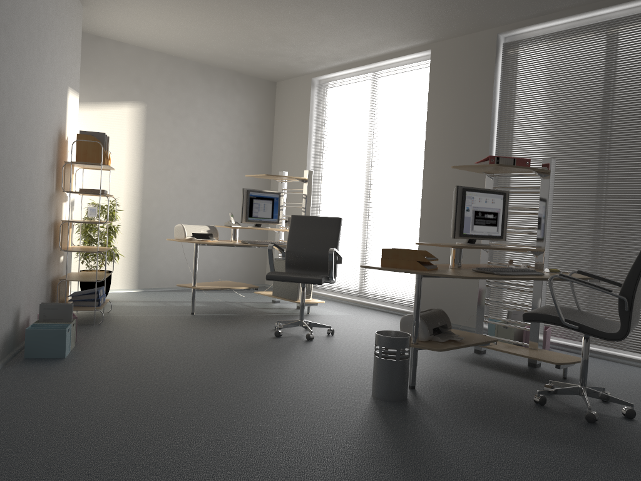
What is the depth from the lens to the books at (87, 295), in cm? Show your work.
Edge pixels: (70, 295), (105, 295)
Physical size parallel to the image plane ≈ 32.1 cm
Size in pixels = 105 − 70 = 35 px
Focal length ≈ 560 px
Depth = focal length × physical size ÷ size in pixels = 560 × 32.1 ÷ 35 = 513.6 cm
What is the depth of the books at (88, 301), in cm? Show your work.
Edge pixels: (72, 303), (105, 299)
Physical size parallel to the image plane ≈ 29.5 cm
Size in pixels = √((105 − 72)² + (303 − 299)²) = 33 px
Depth = focal length × physical size ÷ size in pixels = 560 × 29.5 ÷ 33 = 500.6 cm
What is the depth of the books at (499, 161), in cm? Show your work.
Edge pixels: (475, 162), (530, 166)
Physical size parallel to the image plane ≈ 41.2 cm
Size in pixels = √((530 − 475)² + (166 − 162)²) = 55 px
Depth = focal length × physical size ÷ size in pixels = 560 × 41.2 ÷ 55 = 419.5 cm
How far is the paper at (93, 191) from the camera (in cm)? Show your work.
Edge pixels: (78, 191), (107, 192)
Physical size parallel to the image plane ≈ 26.4 cm
Size in pixels = √((107 − 78)² + (192 − 191)²) = 29 px
Depth = focal length × physical size ÷ size in pixels = 560 × 26.4 ÷ 29 = 509.8 cm
